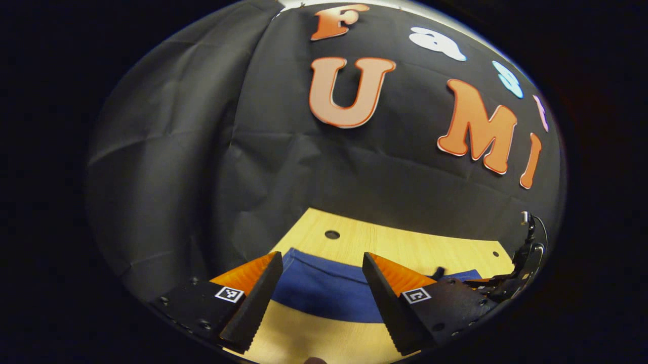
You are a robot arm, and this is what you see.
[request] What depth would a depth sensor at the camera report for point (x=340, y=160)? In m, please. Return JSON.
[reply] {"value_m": 0.644}
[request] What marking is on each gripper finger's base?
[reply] Each has a small black-and-white square marker.
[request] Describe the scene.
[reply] A wide fisheye view shows two black and orange gripper fingers open over a light wooden table with a dark blue fabric-like item on it. Behind the table hangs a creased black cloth with large colourful letters, including an orange U, M and I. The edges of the picture are black.
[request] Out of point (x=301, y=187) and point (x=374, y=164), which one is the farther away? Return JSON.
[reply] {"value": "point (x=301, y=187)"}
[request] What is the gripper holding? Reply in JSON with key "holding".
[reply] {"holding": null}
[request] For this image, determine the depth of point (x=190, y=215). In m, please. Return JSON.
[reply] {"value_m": 0.435}
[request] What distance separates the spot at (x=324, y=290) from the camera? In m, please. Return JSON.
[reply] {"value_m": 0.343}
